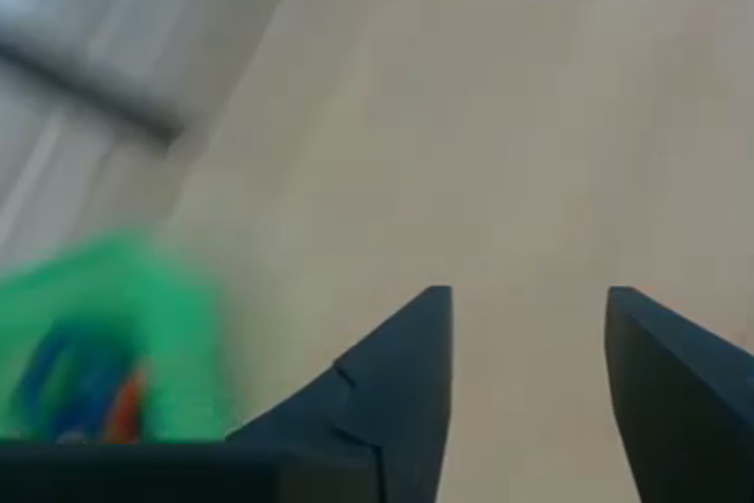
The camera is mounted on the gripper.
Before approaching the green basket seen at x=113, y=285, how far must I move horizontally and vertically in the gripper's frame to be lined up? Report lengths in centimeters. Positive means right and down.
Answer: [-15.0, 5.9]
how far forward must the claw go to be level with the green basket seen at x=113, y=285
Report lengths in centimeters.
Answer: 12.7
